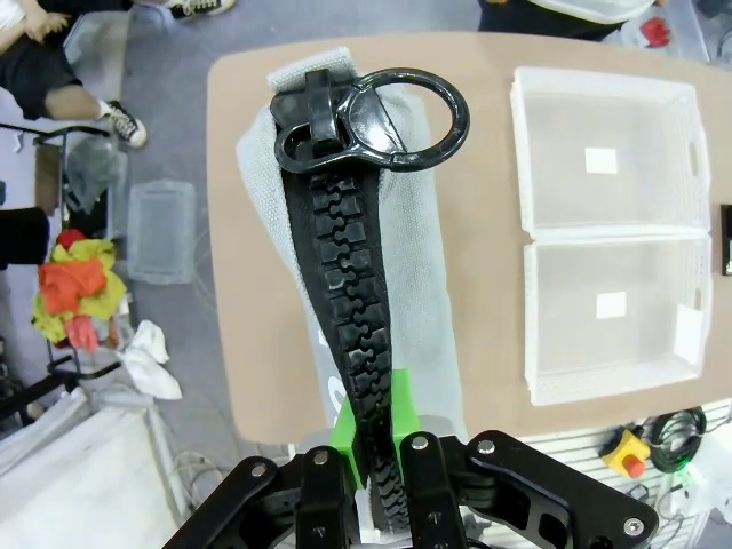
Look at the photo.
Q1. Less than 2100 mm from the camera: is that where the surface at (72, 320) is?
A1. yes

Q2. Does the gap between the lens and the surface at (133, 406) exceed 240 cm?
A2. no

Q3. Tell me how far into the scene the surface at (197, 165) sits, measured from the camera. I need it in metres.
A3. About 1.392 m from the camera.

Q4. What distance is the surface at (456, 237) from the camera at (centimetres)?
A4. Looks like 54.3 cm.

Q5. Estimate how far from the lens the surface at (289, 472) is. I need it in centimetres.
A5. Approximately 11.0 cm.

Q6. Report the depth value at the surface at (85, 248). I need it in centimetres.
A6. 130.1 cm.

